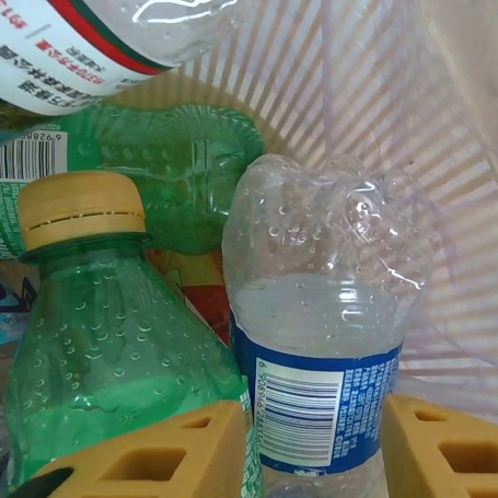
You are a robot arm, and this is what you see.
| the yellow cap near (74, 205) sideways distance from gripper | left: 55 mm |
| the green bottle near (116, 358) relative to gripper | left: 42 mm, then up: 12 mm, then forward: 4 mm |
| Cam-frame fingertip up/down to face the bin near (483, 97) | up |
| the bin near (483, 97) lateral displacement from the jaws | right: 36 mm |
| jaw tips to the yellow cap near (74, 205) forward along the approach axis | 24 mm |
| TCP approach distance the bin near (483, 97) | 25 mm |
